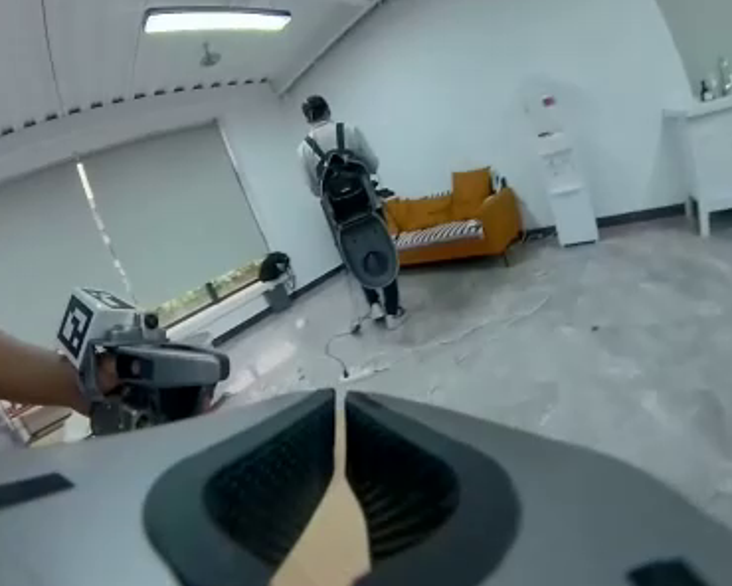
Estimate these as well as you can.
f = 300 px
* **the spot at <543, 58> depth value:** 5.6 feet
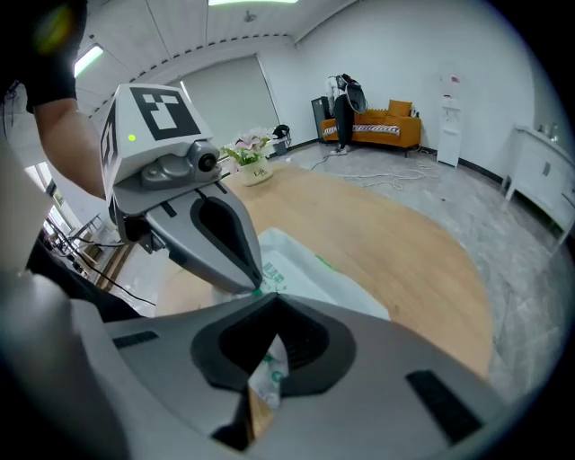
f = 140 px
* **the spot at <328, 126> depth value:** 7.3 feet
